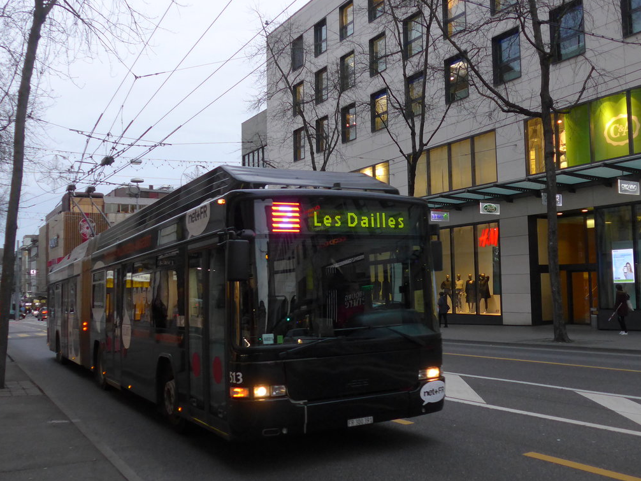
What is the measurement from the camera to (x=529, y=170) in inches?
986

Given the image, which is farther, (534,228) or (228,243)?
(534,228)

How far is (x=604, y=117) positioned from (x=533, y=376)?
13.9 m

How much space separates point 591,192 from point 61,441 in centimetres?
2048

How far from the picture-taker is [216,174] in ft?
24.3

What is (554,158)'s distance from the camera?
22476 mm

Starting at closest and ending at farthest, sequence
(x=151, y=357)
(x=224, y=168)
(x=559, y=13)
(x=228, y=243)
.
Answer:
(x=228, y=243) < (x=224, y=168) < (x=151, y=357) < (x=559, y=13)

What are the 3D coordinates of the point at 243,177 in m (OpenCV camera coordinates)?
(-0.79, -0.65, 6.85)

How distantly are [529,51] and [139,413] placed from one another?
2060cm

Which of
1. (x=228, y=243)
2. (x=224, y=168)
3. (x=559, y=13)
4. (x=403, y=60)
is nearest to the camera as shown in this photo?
(x=228, y=243)

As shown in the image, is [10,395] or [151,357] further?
[10,395]

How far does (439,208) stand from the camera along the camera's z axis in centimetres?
2980

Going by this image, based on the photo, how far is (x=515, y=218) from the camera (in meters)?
26.3

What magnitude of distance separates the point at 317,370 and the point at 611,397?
201 inches

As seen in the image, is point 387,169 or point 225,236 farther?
point 387,169

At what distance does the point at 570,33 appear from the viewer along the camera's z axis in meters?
22.9

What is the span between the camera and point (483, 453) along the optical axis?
6.35m

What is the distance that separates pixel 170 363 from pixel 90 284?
592 cm

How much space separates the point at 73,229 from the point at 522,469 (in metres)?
77.1

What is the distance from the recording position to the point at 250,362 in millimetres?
5916

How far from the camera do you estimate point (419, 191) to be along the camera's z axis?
31353 mm

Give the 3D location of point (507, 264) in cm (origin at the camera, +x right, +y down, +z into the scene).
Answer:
(749, 94, 2654)

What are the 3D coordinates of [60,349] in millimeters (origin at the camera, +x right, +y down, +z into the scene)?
(-6793, 2851, 17451)
